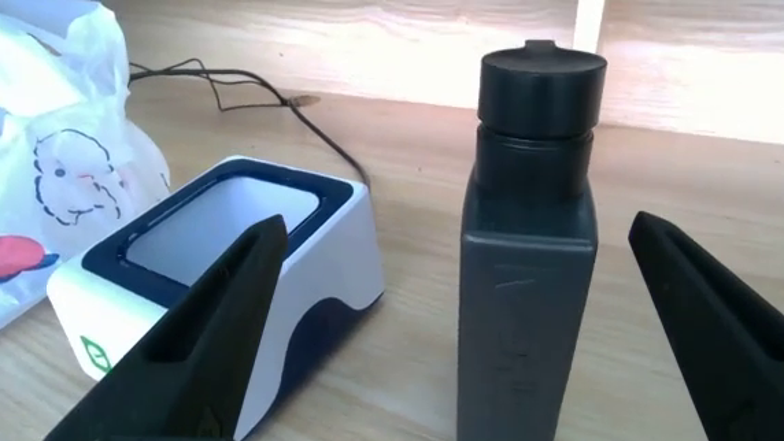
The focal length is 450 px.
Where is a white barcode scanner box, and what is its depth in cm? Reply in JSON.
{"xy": [118, 285], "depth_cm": 16.6}
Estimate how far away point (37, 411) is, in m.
0.187
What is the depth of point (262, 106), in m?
0.533
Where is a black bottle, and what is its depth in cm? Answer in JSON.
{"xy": [529, 226], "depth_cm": 11.1}
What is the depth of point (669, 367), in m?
0.200
